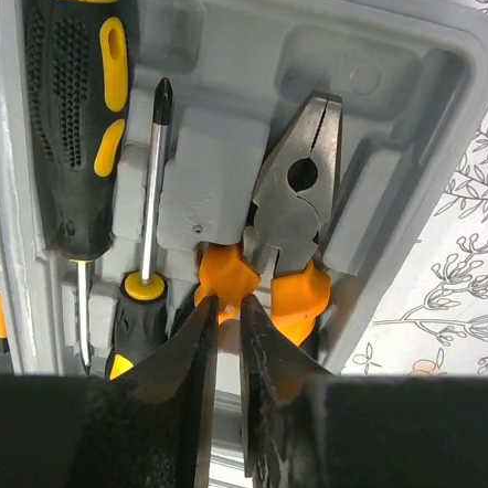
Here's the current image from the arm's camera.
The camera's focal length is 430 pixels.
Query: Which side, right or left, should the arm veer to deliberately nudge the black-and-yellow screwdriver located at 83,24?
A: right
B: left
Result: B
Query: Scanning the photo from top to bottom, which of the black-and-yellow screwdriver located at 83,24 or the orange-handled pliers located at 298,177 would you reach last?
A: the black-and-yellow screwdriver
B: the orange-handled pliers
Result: B
